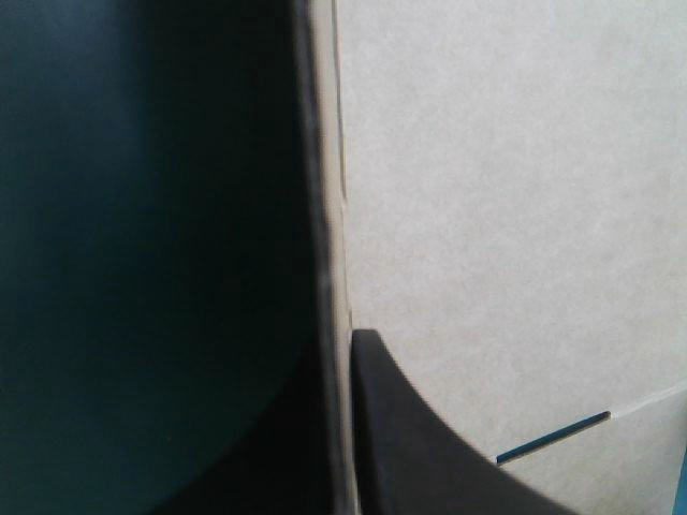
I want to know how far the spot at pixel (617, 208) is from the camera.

In camera coordinates, the spot at pixel (617, 208) has a depth of 7.9 inches.

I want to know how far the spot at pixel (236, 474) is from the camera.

In camera coordinates, the spot at pixel (236, 474) has a depth of 2.6 inches.

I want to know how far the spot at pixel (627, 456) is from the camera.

In camera coordinates, the spot at pixel (627, 456) has a depth of 9.7 inches.

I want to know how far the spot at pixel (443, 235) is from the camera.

In camera coordinates, the spot at pixel (443, 235) has a depth of 6.8 inches.

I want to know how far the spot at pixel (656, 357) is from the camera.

In camera coordinates, the spot at pixel (656, 357) has a depth of 9.3 inches.

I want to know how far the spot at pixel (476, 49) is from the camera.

In camera coordinates, the spot at pixel (476, 49) has a depth of 6.3 inches.

